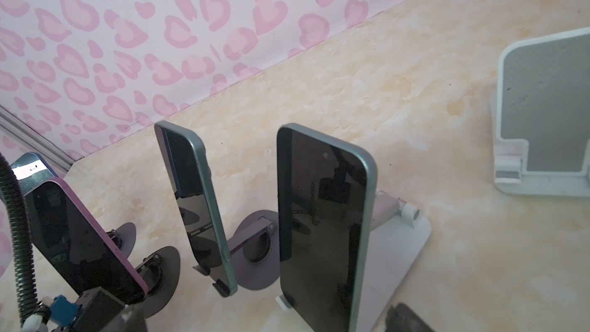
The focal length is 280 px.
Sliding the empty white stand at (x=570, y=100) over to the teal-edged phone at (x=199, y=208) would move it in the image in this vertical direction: down.
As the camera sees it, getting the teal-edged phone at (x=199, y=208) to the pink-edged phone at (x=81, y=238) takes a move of 12.8 centimeters left, 3.6 centimeters down and 5.1 centimeters forward.
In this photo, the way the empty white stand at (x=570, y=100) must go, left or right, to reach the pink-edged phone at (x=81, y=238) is left.
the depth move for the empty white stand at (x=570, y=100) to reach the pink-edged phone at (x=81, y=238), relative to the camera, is farther
